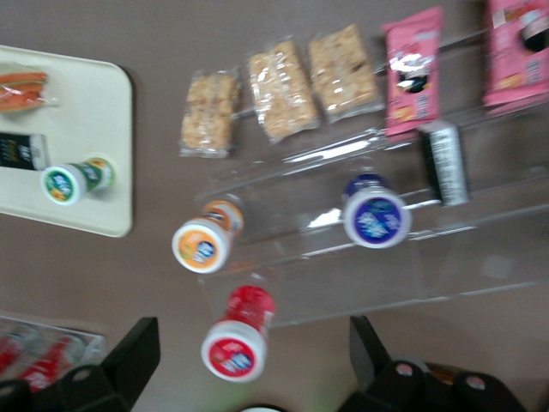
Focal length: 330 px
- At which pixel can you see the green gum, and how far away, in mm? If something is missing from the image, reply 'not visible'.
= (x=74, y=182), 436 millimeters
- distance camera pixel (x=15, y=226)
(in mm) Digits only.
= 576
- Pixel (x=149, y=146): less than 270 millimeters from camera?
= no
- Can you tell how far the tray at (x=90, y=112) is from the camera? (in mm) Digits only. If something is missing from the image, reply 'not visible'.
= 487
